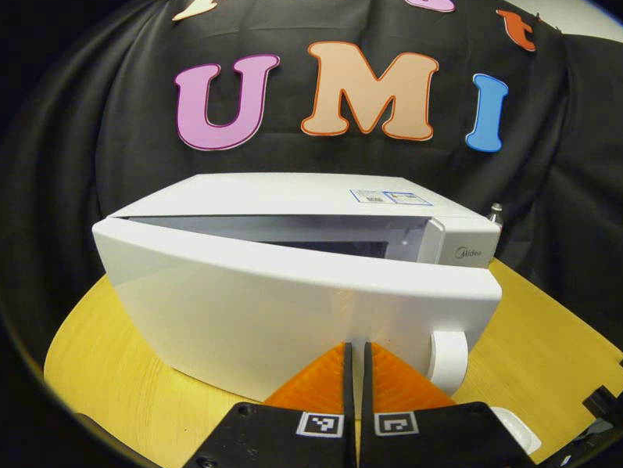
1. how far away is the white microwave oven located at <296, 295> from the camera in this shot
Approximately 131 mm.
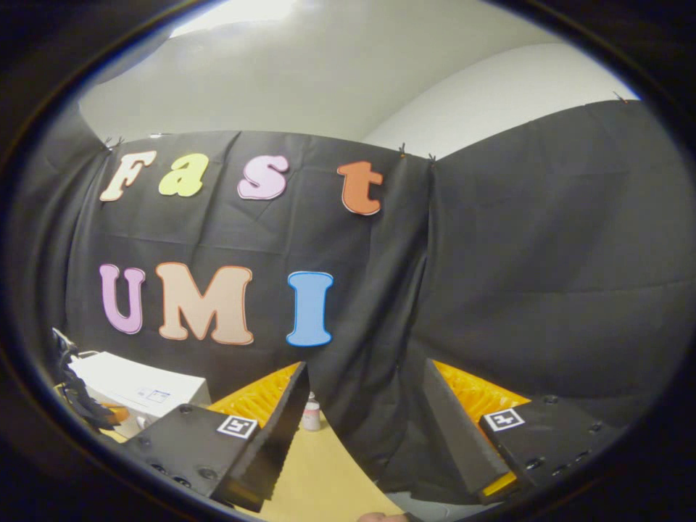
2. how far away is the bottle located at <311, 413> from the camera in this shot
Approximately 666 mm.
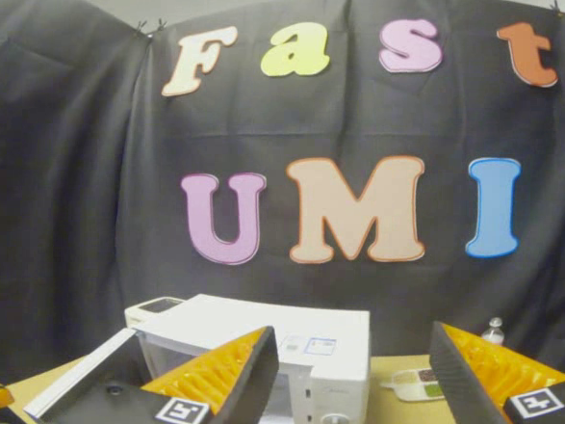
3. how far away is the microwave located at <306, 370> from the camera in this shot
Approximately 404 mm.
